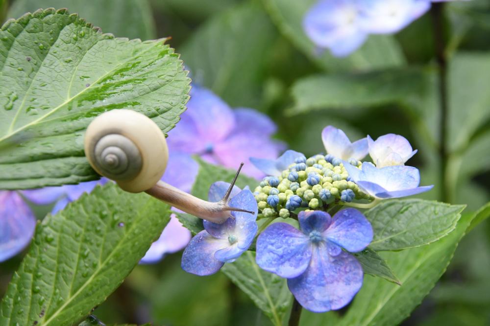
1. how far is the glossy wet leaf located at (410,222) from the snail shell located at (126,149) in real life
Use millimeters.
70
2. Estimate the distance between the camera and the flower bud cluster located at (306,186). Use millimeters.
198
3. Hey, how wide's the snail shell located at (126,149), in millimeters?
20
4. Of the two, the green leaf located at (403,295) and the snail shell located at (126,149), which is closest to the camera?
snail shell
